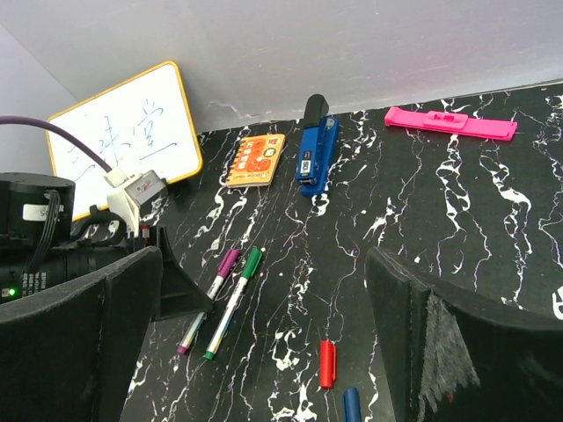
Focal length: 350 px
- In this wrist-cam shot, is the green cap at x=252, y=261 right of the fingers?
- no
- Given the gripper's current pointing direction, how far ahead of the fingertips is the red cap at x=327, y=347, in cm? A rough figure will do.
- 3 centimetres
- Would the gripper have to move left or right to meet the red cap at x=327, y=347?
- right
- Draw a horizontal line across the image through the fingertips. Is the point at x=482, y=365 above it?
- no
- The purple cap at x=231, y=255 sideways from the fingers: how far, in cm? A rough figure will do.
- 5 centimetres left
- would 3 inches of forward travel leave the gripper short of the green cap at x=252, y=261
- yes
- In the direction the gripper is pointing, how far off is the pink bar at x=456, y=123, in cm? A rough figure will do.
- 28 centimetres
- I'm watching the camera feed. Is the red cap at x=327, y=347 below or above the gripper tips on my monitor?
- below
